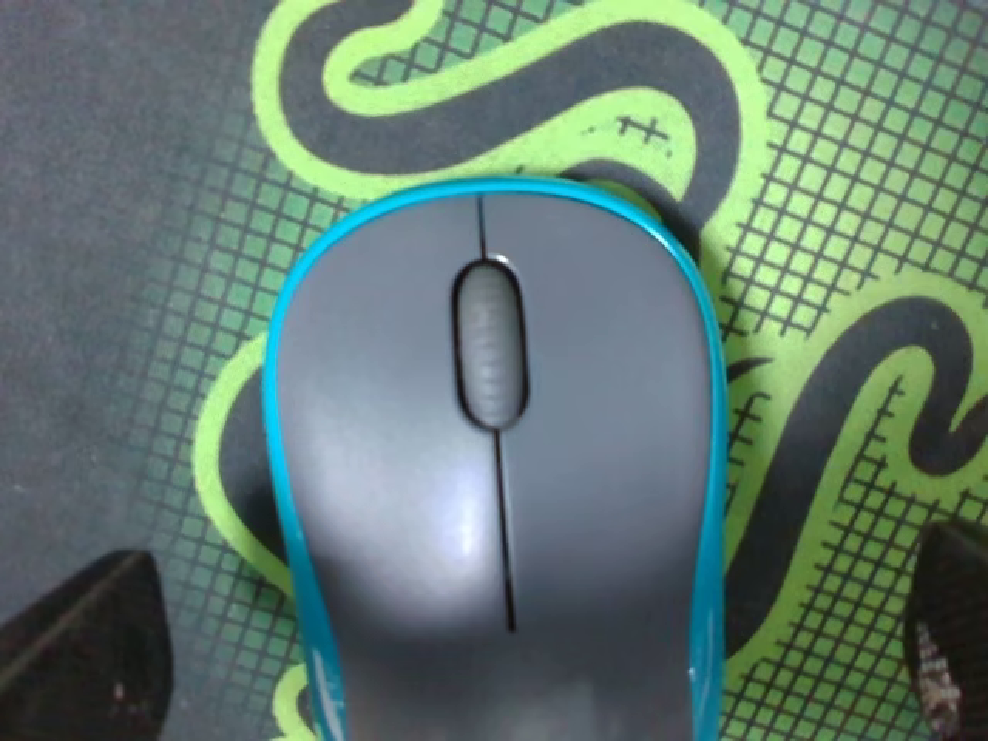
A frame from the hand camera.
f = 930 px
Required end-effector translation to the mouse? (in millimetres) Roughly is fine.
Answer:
Move the gripper 4 millimeters left, 34 millimeters up and 6 millimeters back.
